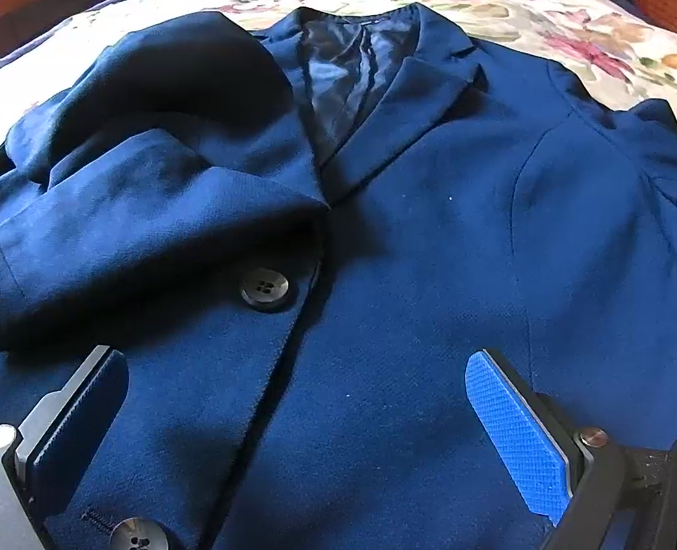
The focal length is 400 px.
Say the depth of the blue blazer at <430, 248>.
0.180 m
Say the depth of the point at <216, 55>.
0.215 m
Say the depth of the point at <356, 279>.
0.167 m
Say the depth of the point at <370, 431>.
0.122 m
